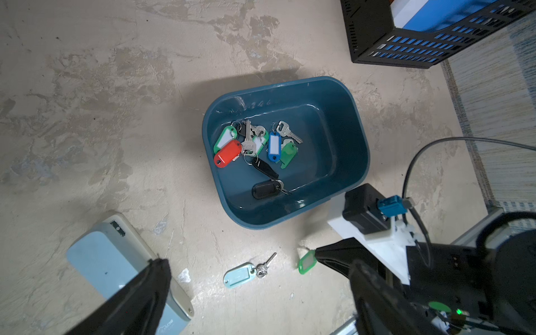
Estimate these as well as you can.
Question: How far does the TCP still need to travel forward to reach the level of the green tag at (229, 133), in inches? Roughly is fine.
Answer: 8

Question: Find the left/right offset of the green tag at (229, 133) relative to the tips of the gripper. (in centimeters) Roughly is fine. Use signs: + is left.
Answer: +5

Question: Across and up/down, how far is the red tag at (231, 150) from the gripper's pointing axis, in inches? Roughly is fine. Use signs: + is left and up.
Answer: [+2, -1]

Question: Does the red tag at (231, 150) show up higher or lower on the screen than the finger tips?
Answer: higher

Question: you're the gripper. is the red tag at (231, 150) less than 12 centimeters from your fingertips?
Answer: no

